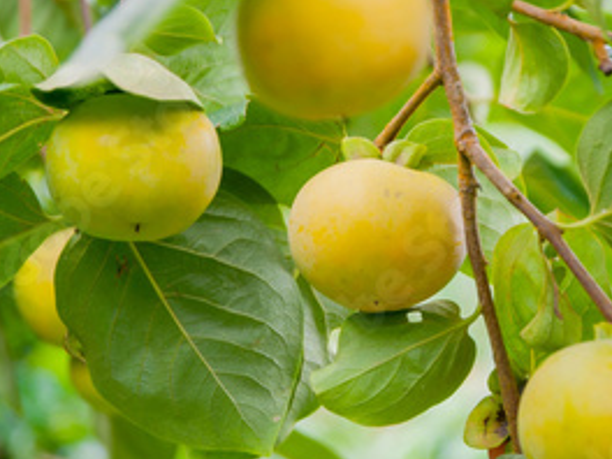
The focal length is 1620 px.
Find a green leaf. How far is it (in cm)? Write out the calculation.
Pixel: (193, 325)
Endpoints: (82, 235), (279, 432)
Apparent span = √((279 - 82)² + (432 - 235)²) = 279 px
True span ≈ 10.9 cm
Depth = focal length × true span / apparent span = 1620 × 10.9 / 279 = 63.3 cm
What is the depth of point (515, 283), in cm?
57.5
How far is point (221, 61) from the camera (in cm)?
60.3
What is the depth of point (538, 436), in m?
0.51
